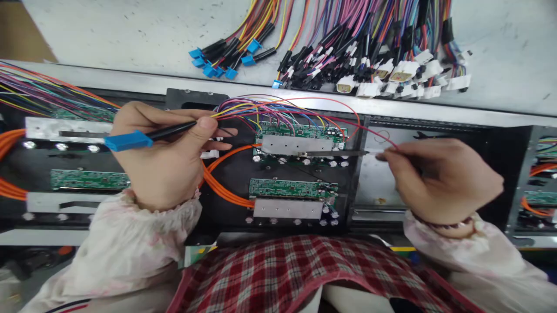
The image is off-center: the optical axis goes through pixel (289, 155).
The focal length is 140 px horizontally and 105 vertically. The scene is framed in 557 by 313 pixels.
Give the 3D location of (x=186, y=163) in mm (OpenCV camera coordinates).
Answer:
(-94, 10, 125)

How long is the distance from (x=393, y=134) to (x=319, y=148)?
0.963 feet

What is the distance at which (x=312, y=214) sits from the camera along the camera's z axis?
0.225 meters

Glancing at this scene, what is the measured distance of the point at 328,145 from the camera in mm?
217

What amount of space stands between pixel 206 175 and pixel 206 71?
228mm

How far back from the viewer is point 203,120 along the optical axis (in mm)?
132

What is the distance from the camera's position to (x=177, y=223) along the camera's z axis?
5.91 inches

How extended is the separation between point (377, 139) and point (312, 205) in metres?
0.296

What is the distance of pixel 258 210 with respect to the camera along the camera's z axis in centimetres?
21.8

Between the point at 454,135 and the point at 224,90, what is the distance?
58.0 centimetres

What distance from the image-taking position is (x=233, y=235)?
0.828 ft

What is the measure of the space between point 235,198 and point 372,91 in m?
0.331

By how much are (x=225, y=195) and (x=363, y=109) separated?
0.307 meters

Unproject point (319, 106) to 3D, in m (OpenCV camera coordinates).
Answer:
(0.053, -0.117, 0.243)

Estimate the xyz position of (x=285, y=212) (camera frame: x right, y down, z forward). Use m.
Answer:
(-0.005, 0.123, 0.221)

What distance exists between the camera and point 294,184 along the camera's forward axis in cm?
25.1

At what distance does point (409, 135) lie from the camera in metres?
0.378

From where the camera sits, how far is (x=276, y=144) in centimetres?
21.0
